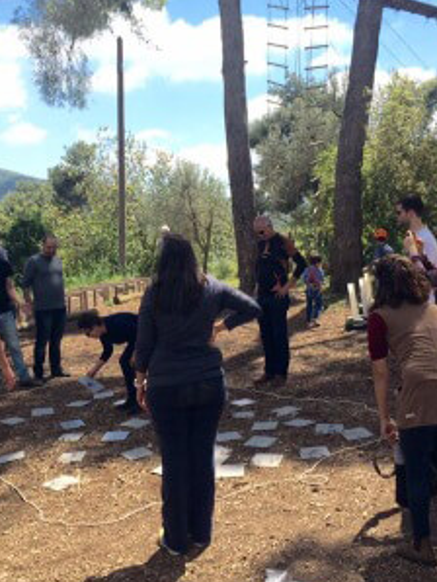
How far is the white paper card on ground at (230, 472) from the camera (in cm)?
528.1
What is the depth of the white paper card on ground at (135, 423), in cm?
661.5
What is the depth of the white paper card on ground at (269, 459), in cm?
544.3
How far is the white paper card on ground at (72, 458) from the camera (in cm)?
589.6
